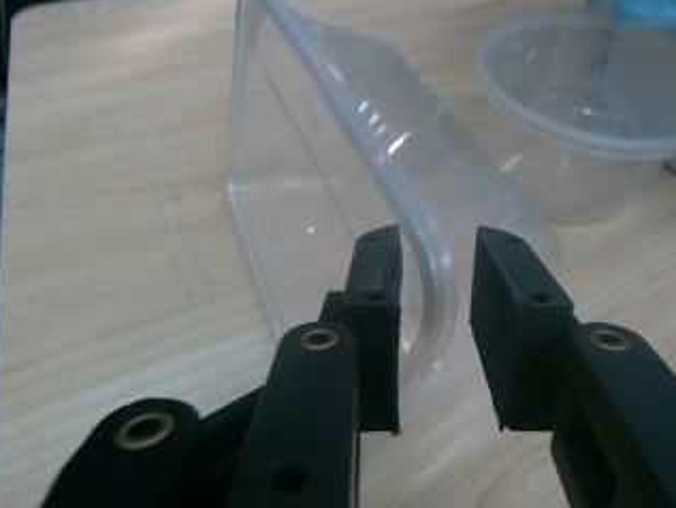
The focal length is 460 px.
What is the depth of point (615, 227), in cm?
25.4
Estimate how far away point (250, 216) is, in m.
0.25
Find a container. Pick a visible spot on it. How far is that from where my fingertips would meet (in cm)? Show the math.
Where the fingertips would meet: pixel (434, 283), depth ≈ 11.4 cm
Container: pixel (606, 99), depth ≈ 31.2 cm
Ahead = object depth - fingertip depth = 31.2 - 11.4 = 19.8 cm
Right of the fingertips ≈ 13.4 cm
Down from the fingertips ≈ -11.2 cm
Total distance = √(ahead² + right² + down²) = √(19.8² + 13.4² + (-11.2)²) = 26.4 cm
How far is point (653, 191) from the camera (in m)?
0.27
